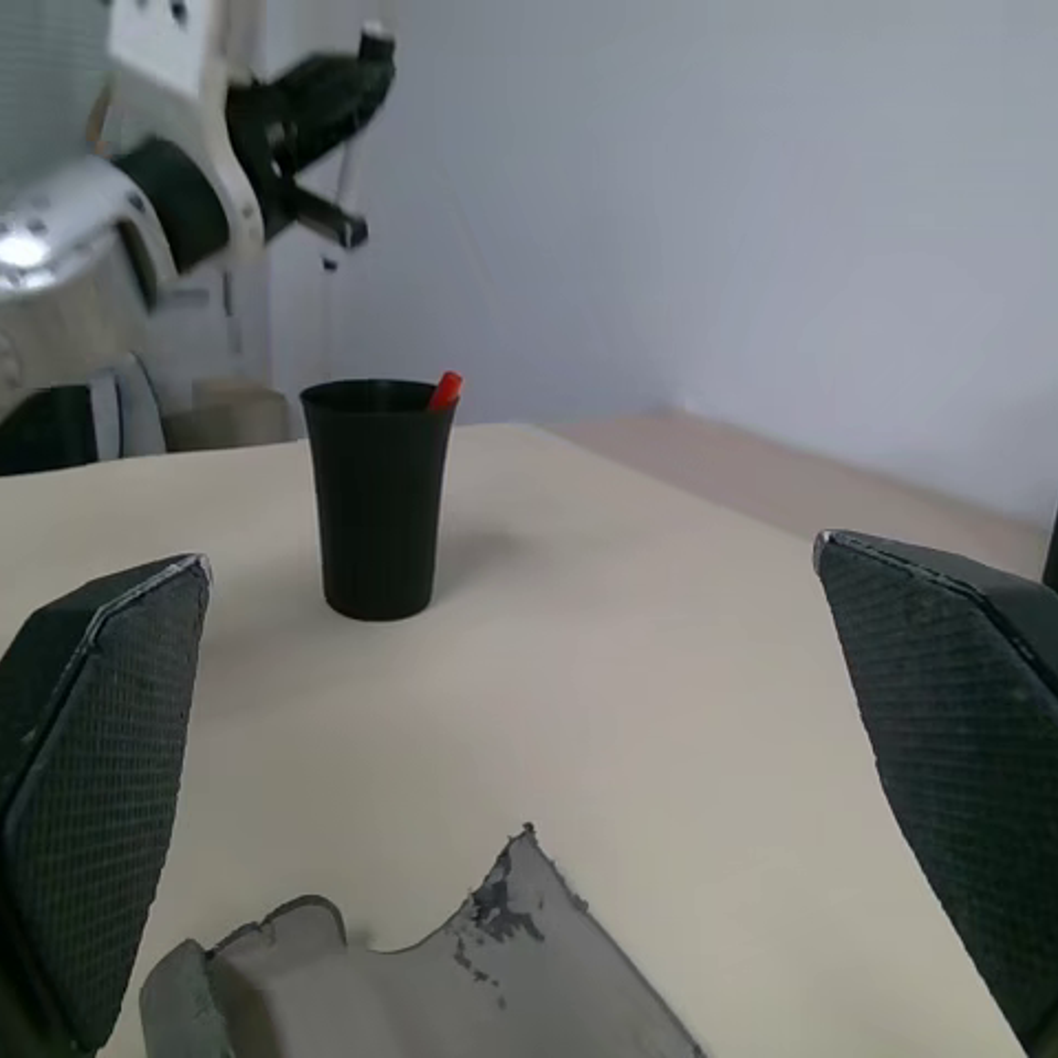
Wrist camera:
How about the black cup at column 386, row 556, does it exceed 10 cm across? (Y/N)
N
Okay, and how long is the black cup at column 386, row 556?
approximately 14 cm
